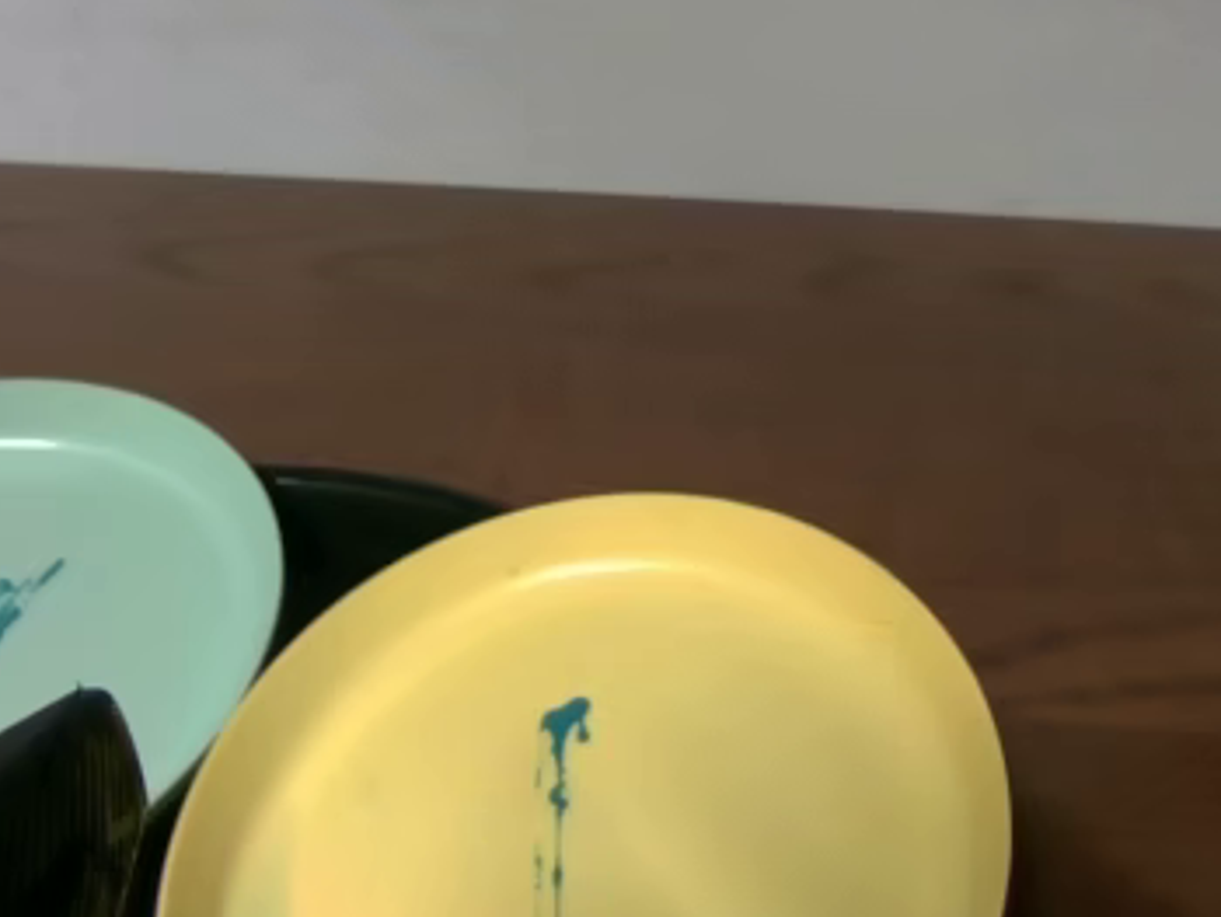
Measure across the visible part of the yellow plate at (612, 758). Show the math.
Physical span ≈ 17.6 cm
Opposite edges: (221, 739), (995, 739)
Span in the image = 995 - 221 = 774 px
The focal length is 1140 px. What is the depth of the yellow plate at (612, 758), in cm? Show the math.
Depth = focal length · physical span / span in the image = 1140 · 17.6 / 774 = 25.9 cm
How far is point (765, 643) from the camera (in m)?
0.283
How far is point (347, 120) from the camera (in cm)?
61.0
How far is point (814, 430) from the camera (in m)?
0.424
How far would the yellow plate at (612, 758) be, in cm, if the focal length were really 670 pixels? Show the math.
Depth = focal length · physical span / span in the image = 670 · 17.6 / 774 = 15.2 cm
